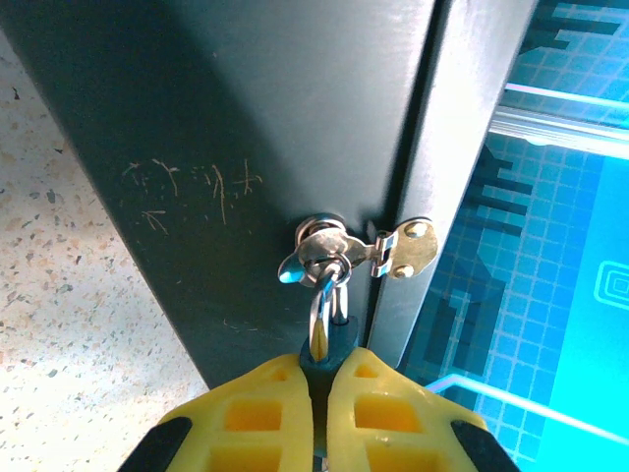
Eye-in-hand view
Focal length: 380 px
**Question:** Compute the depth of the spot at pixel [572, 437] in camera coordinates.
a: 618 mm
b: 1220 mm
c: 158 mm
d: 313 mm
**Answer:** a

**Question:** Please report the distance between the lens and the spot at pixel [340, 379].
a: 76 mm
b: 129 mm
**Answer:** a

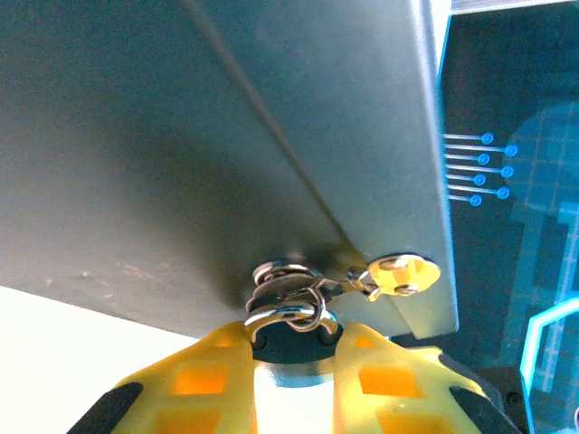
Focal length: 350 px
**Question:** Compute the depth of the spot at pixel [462, 404] in camera coordinates.
a: 30 mm
b: 55 mm
**Answer:** b

**Question:** Please report the distance between the lens and the spot at pixel [45, 362].
a: 128 mm
b: 194 mm
**Answer:** a

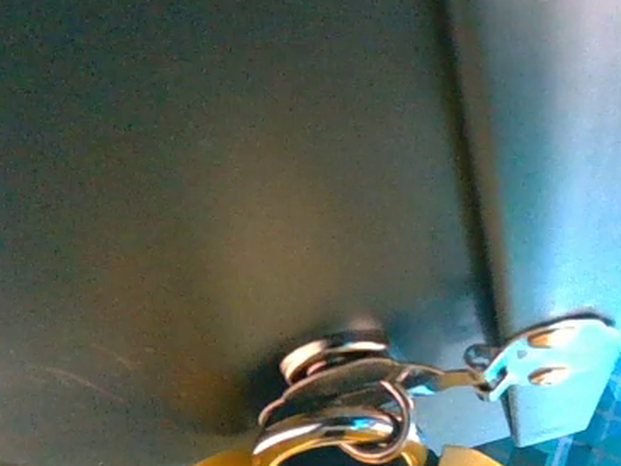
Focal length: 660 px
**Question:** Compute the depth of the spot at pixel [519, 293] in camera coordinates.
a: 42 mm
b: 88 mm
**Answer:** b

**Question:** Please report the distance between the lens and the spot at pixel [545, 306].
a: 91 mm
b: 65 mm
c: 46 mm
d: 129 mm
**Answer:** a

